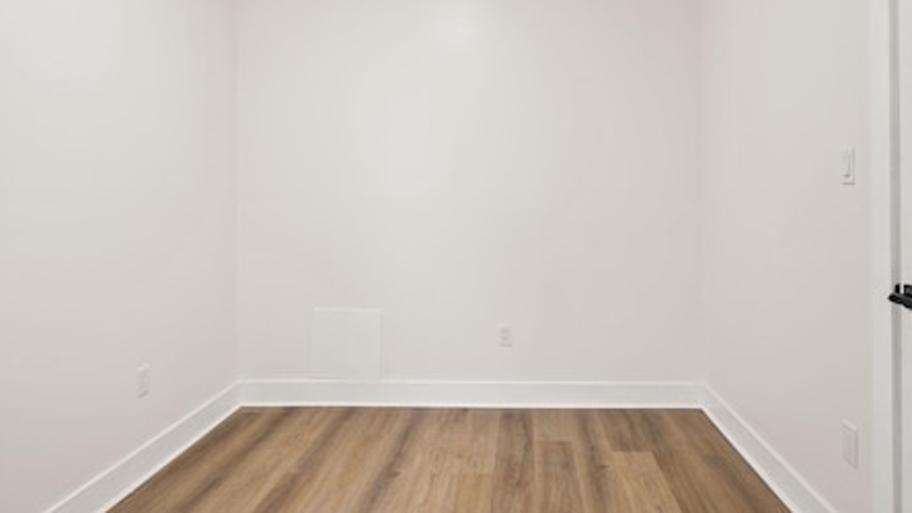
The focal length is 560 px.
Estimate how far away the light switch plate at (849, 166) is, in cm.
179.2
